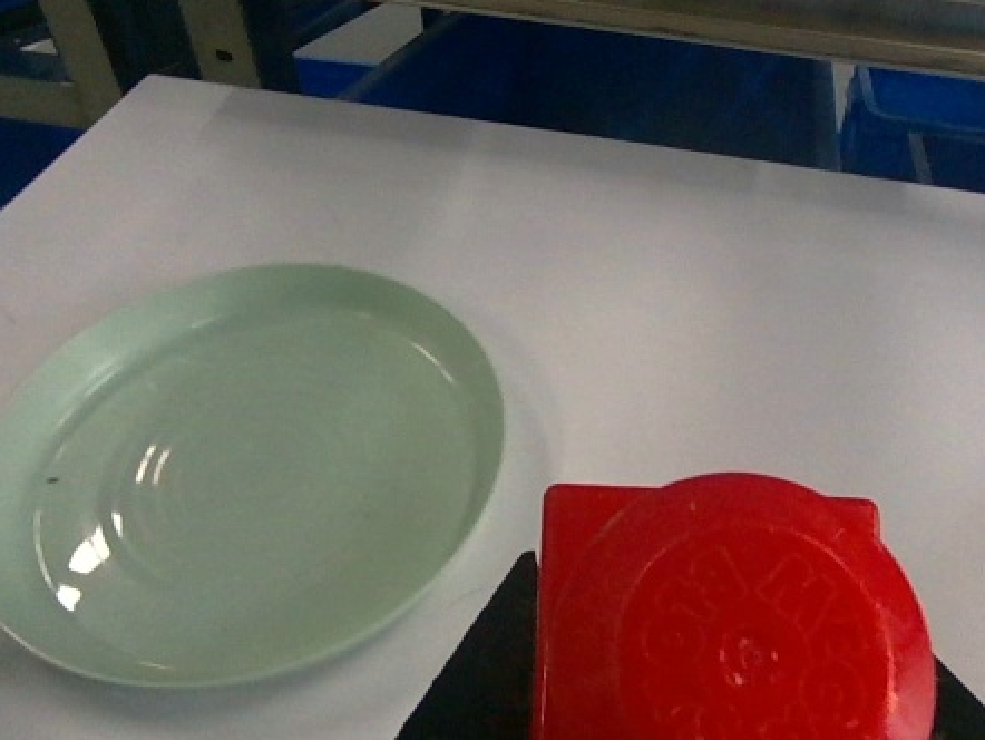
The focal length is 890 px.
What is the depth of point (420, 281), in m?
0.406
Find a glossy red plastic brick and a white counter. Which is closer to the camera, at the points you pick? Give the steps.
Glossy red plastic brick: pixel (729, 674), depth ≈ 6.7 cm
White counter: pixel (763, 277), depth ≈ 42.1 cm
Compare the depths: 6.7 < 42.1
Closer to the camera: glossy red plastic brick
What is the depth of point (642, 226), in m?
0.443
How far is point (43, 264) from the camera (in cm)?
40.2
